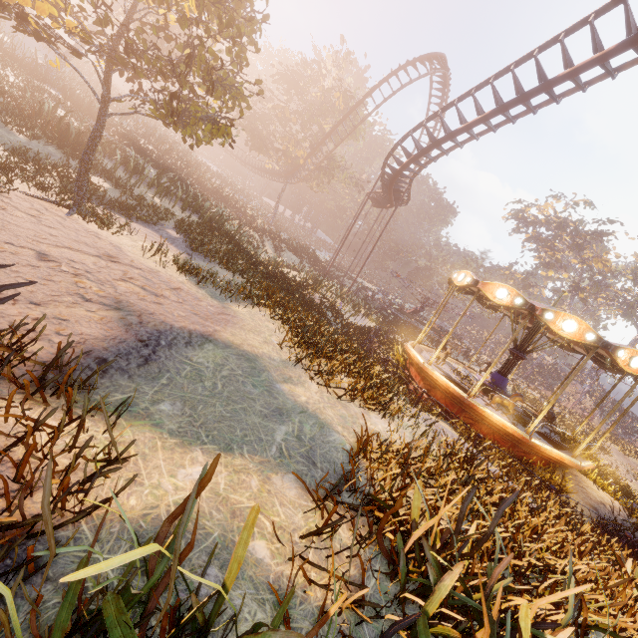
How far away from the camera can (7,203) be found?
241 inches

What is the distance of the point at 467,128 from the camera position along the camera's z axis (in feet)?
50.6

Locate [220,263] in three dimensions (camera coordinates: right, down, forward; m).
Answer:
(-3.16, -1.78, 10.27)

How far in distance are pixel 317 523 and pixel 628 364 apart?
10862 millimetres

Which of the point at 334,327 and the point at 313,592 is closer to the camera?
the point at 313,592

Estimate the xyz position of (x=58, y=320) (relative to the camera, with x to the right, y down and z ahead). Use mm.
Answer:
(-3127, 18, 3826)

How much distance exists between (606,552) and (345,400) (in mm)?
7406

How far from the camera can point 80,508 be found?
2102 millimetres

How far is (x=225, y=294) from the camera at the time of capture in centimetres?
726

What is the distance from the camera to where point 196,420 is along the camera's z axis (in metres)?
3.50

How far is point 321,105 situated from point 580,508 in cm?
4209

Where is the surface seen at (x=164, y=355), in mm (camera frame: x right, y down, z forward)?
(-2067, 488, 4281)

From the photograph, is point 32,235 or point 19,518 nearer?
point 19,518

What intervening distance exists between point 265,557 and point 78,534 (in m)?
1.31

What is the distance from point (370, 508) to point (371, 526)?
0.31 m

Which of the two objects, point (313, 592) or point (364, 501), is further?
point (364, 501)

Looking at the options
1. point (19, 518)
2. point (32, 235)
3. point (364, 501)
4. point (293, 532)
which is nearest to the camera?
point (19, 518)

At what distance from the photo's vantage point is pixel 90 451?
8.45 ft

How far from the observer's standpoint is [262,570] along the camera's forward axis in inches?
95.0

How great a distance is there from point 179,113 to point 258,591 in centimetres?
801

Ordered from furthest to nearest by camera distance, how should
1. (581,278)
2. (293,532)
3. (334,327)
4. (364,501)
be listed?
(581,278) → (334,327) → (364,501) → (293,532)

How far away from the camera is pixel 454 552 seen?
3.48 meters

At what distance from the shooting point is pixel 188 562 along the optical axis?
2.21 metres
